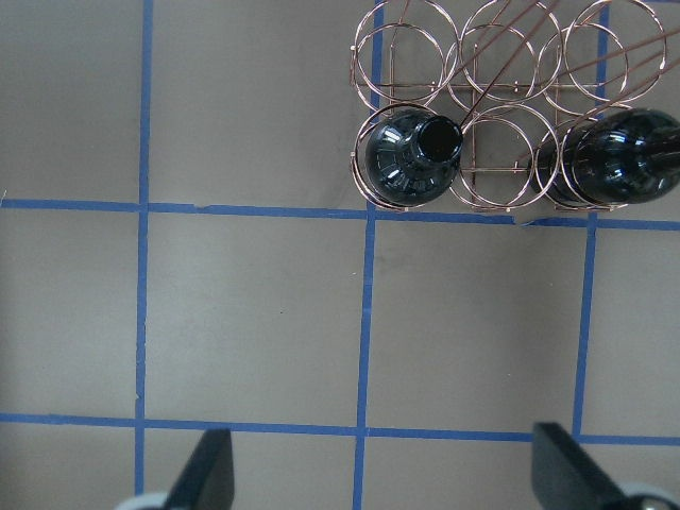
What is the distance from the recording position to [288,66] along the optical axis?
518 millimetres

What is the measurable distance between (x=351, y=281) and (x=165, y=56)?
1.014ft

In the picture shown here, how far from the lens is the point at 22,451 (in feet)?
1.796

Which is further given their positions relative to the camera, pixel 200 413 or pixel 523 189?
pixel 200 413

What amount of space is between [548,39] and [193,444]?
584mm

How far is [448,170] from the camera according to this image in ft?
1.130

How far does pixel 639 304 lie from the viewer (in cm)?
53.3

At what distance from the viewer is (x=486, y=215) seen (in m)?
0.527

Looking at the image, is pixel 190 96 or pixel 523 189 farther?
pixel 190 96

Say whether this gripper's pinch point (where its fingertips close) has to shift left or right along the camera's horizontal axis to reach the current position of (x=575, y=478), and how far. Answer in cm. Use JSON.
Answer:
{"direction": "right", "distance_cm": 4.4}

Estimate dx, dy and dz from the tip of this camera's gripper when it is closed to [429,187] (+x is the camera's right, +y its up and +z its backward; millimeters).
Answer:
(50, 107, -196)

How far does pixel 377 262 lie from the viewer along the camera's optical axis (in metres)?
0.532

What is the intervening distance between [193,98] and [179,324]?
244 millimetres

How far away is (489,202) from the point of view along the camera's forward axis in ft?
1.614

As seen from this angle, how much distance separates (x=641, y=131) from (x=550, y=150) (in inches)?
4.01

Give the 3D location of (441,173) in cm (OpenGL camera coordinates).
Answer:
(6.6, 5.5, -34.3)

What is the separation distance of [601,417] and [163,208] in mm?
532

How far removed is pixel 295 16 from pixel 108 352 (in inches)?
16.33

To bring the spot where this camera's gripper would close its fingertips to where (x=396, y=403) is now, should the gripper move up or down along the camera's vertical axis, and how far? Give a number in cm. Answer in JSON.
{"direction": "down", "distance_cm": 10.7}

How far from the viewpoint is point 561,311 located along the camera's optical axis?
534 mm

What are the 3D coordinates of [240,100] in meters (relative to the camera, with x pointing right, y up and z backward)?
(-0.112, 0.161, -0.521)

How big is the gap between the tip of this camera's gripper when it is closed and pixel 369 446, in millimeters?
417

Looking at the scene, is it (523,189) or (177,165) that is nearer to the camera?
(523,189)

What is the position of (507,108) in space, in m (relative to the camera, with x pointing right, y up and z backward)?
(0.171, 0.152, -0.522)

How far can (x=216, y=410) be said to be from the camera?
54.4cm
